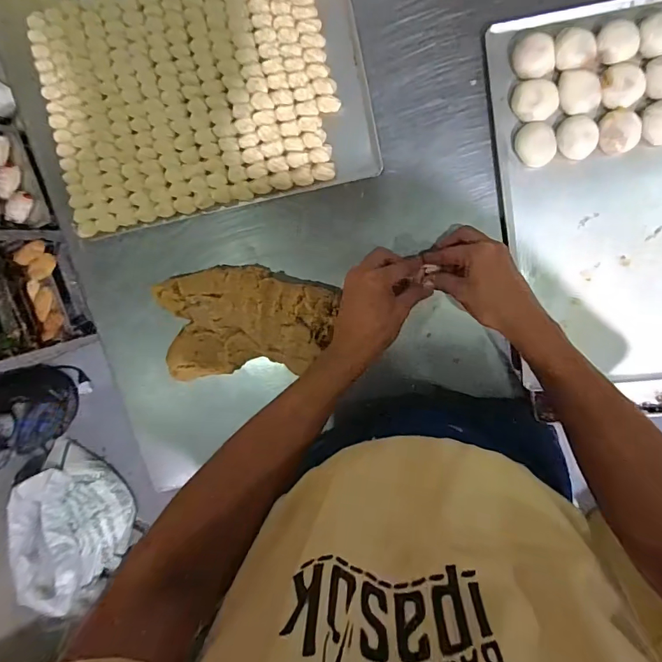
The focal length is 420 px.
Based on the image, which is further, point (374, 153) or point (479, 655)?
point (374, 153)

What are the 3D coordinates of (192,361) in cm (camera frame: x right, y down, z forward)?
(-19.5, 3.8, 63.9)

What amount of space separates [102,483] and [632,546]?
1.905m

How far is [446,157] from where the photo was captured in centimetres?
52.7

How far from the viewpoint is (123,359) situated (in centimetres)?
71.7

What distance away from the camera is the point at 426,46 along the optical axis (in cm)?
51.0

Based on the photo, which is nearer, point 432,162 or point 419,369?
point 432,162

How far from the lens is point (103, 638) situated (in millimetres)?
345

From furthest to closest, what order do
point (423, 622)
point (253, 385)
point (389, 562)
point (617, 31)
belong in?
point (253, 385) > point (617, 31) > point (389, 562) > point (423, 622)

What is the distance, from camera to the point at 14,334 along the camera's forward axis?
1.461 m

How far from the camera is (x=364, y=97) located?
1.746 ft

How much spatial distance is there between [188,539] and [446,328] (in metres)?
0.378

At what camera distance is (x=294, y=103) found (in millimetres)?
547

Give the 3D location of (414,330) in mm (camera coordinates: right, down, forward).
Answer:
(120, -5, 587)

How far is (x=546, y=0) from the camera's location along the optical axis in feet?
1.562

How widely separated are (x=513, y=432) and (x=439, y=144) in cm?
39.8

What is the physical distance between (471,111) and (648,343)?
37.5cm

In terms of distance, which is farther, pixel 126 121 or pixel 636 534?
pixel 126 121

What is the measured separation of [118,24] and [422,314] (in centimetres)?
60.1

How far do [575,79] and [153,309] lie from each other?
2.189 ft

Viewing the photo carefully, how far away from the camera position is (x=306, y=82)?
1.759 feet

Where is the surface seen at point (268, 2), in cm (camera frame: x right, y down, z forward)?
(-8.4, -44.8, 52.7)

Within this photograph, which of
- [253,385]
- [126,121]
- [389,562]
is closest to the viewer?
[389,562]
